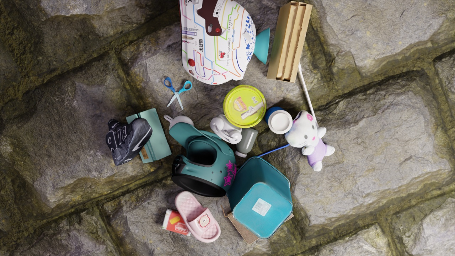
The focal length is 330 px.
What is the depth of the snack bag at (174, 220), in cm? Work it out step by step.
Edges: (162, 225), (190, 233)
Physical size parallel to the image plane: about 11.3 cm
Size in the image = sqrt((190 - 162)^2 + (233 - 225)^2) = 29 px
Distance from the camera = focal length * physical size / size in the image = 330 * 11.3 / 29 = 128.6 cm
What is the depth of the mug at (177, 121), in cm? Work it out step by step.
Edges: (169, 127), (193, 123)
Physical size parallel to the image plane: about 9.0 cm
Size in the image = sqrt((193 - 169)^2 + (127 - 123)^2) = 24 px
Distance from the camera = focal length * physical size / size in the image = 330 * 9.0 / 24 = 123.8 cm
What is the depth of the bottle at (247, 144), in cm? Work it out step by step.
Edges: (251, 128), (240, 156)
Physical size parallel to the image plane: about 11.2 cm
Size in the image = sqrt((251 - 240)^2 + (156 - 128)^2) = 30 px
Distance from the camera = focal length * physical size / size in the image = 330 * 11.2 / 30 = 123.2 cm
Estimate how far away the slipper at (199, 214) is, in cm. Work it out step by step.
Edges: (181, 191), (213, 241)
Physical size parallel to the image plane: about 22.1 cm
Size in the image = sqrt((213 - 181)^2 + (241 - 191)^2) = 59 px
Distance from the camera = focal length * physical size / size in the image = 330 * 22.1 / 59 = 123.6 cm
